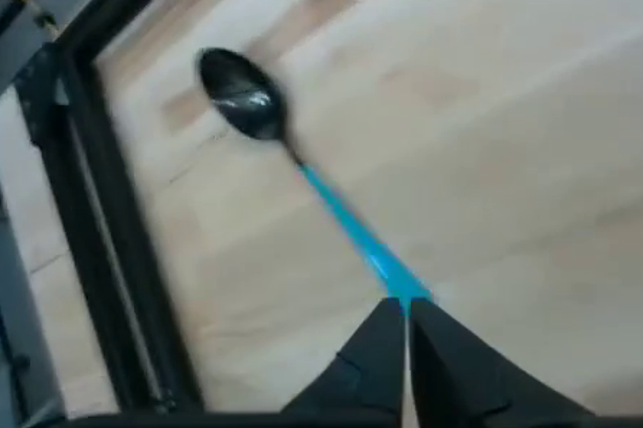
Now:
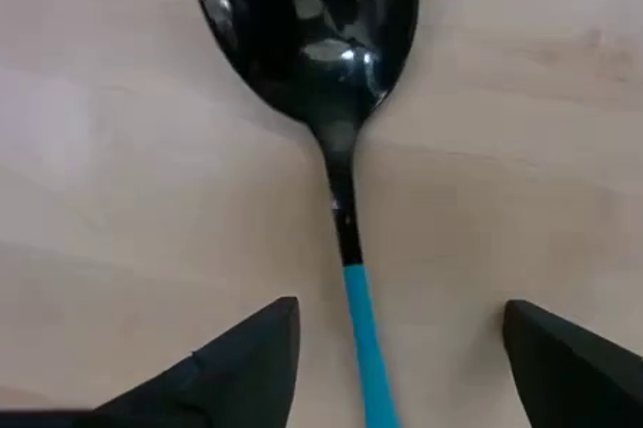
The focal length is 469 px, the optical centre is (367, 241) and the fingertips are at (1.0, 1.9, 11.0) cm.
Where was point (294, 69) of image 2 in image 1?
[253, 126]
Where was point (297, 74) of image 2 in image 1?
[255, 126]
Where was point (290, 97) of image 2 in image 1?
[258, 133]
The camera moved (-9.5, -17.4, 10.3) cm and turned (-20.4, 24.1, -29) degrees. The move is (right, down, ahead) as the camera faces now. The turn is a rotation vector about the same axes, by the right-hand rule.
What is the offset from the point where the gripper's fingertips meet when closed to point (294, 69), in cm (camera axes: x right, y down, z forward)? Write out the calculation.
Same point in image 1: (253, 126)
Lens distortion: small
Corrected for the turn = (253, 126) rotated by (20.4, -24.1, 29) degrees = (122, -251)
Disparity in y = -251 - 69 = -320 px
Pixels from centre = -251 - 241 = -492 px
Depth = (focal length * move down - pixels from centre * move ahead) / disparity = (469 * (-17.4) - (-492) * 10.3) / (-320) = (-8160.6 - (-5067.6)) / (-320) = -3093 / (-320) = 9.7 cm
Right of the camera = (x - centre x) * depth / focal length = (294 - 367) * 9.7 / 469 = -1.5 cm
Down from the camera = (y - centre y) * depth / focal length = (69 - 241) * 9.7 / 469 = -3.6 cm
From the fingertips = (right, down, depth) - fingertips = (-1.5, -3.6, 9.7) - (1.0, 1.9, 11.0) = (-2.5, -5.5, -1.3) cm
Between the fingers? no
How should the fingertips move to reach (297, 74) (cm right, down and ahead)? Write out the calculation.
Same point in image 1: (255, 126)
Lens distortion: small
Corrected for the turn = (255, 126) rotated by (20.4, -24.1, 29) degrees = (125, -248)
Disparity in y = -248 - 74 = -322 px
Pixels from centre = -248 - 241 = -489 px
Depth = (focal length * move down - pixels from centre * move ahead) / disparity = (469 * (-17.4) - (-489) * 10.3) / (-322) = (-8160.6 - (-5036.7)) / (-322) = -3123.9 / (-322) = 9.7 cm
Right of the camera = (x - centre x) * depth / focal length = (297 - 367) * 9.7 / 469 = -1.4 cm
Down from the camera = (y - centre y) * depth / focal length = (74 - 241) * 9.7 / 469 = -3.5 cm
From the fingertips = (right, down, depth) - fingertips = (-1.4, -3.5, 9.7) - (1.0, 1.9, 11.0) = (-2.4, -5.4, -1.3) cm
Between the fingers? no
